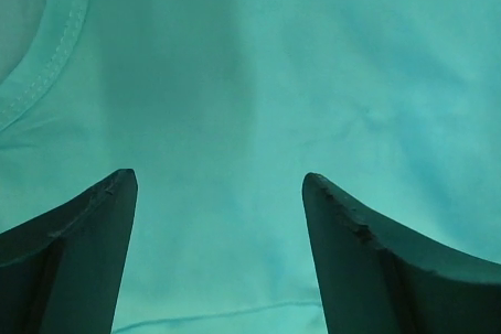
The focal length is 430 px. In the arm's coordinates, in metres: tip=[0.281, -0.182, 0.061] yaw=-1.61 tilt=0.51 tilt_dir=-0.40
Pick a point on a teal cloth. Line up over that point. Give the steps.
Teal cloth: at (224, 30)
Where the gripper would land: (198, 131)
Offset right in the picture ≈ 0.010 m
Offset up in the picture ≈ 0.044 m
Picture right, in the arm's axes = (cos(yaw), sin(yaw)) = (cos(-1.61), sin(-1.61)) = (-0.039, -0.999)
Picture up, in the arm's axes = (-sin(yaw), cos(yaw)) = (0.999, -0.039)
Move = offset right × picture right + offset up × picture up = 0.010 × (-0.039, -0.999) + 0.044 × (0.999, -0.039) = (0.044, -0.012) m
Target = tip + move = (0.281, -0.182) + (0.044, -0.012) = (0.325, -0.194) m
Distance to move = √(0.044² + (-0.012)²) = 0.046 m
Lined up already (within 0.02 m)? 0.046 ≥ 0.02, so no
